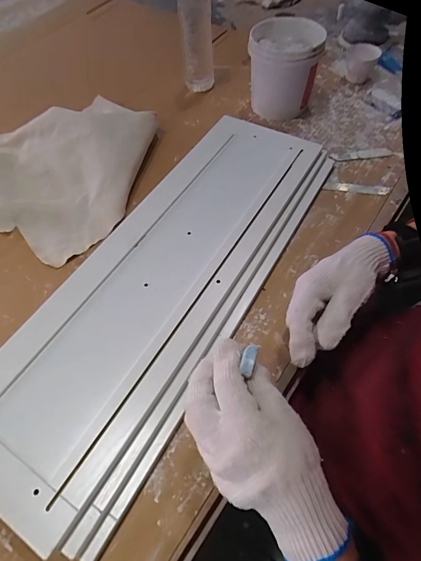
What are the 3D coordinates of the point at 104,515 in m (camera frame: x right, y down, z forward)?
(-0.094, 0.210, 0.305)

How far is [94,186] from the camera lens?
1.734 ft

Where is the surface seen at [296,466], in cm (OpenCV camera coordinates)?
(5.9, 12.8, 23.4)

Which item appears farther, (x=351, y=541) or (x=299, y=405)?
(x=299, y=405)

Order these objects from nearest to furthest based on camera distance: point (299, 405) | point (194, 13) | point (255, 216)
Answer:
point (299, 405), point (255, 216), point (194, 13)

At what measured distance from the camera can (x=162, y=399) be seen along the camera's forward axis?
1.151ft

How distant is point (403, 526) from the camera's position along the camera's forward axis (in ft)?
1.057

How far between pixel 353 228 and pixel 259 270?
6.30 inches

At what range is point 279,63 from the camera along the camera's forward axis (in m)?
0.557

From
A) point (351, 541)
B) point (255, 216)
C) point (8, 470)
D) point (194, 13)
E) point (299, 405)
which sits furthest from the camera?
point (194, 13)

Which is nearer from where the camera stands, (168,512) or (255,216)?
(168,512)

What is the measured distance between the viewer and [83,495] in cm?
30.0

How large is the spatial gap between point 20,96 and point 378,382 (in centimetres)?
78.4

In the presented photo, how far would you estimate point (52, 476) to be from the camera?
309 millimetres

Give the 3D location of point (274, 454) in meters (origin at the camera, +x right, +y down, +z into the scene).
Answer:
(0.044, 0.119, 0.233)

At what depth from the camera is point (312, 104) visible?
0.653m

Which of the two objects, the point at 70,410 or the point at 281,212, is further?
the point at 281,212

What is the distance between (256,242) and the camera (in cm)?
44.7

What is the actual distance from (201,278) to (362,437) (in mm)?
254

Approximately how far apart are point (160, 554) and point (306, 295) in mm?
270

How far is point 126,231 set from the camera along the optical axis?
1.482 feet

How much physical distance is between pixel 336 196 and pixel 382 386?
291 mm

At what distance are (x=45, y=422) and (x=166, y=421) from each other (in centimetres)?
11.9
